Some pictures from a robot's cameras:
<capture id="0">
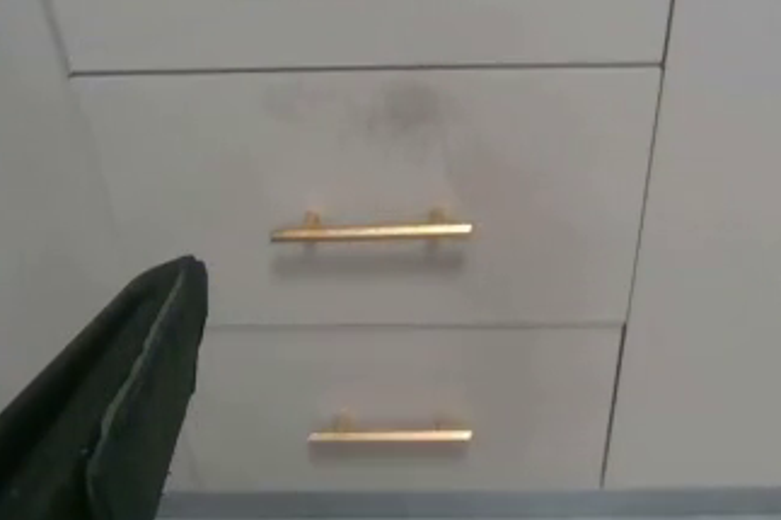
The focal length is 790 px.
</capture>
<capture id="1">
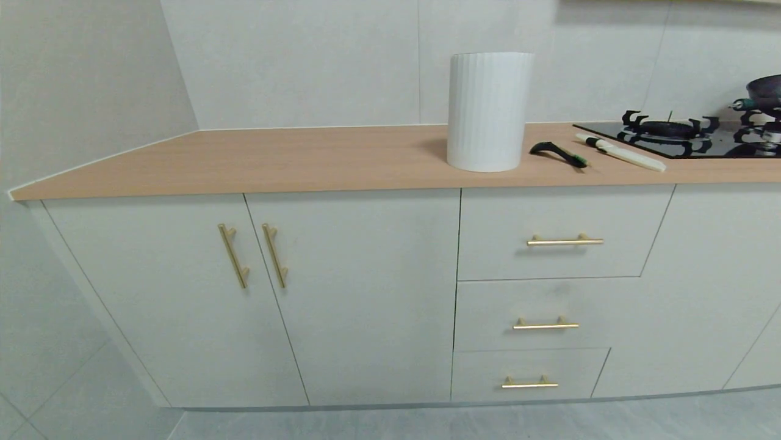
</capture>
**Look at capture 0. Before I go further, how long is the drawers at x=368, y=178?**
about 41.2 centimetres

